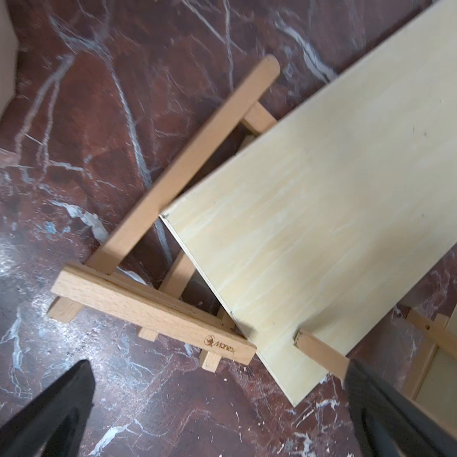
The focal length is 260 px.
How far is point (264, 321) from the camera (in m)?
0.278
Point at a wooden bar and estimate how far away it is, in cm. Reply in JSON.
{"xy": [112, 294], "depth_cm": 19.1}
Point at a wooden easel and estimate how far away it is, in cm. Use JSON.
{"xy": [90, 284], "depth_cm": 18.3}
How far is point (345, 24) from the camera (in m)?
0.283
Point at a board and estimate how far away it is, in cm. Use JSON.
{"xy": [318, 224], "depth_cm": 27.5}
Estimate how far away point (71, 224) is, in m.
0.227
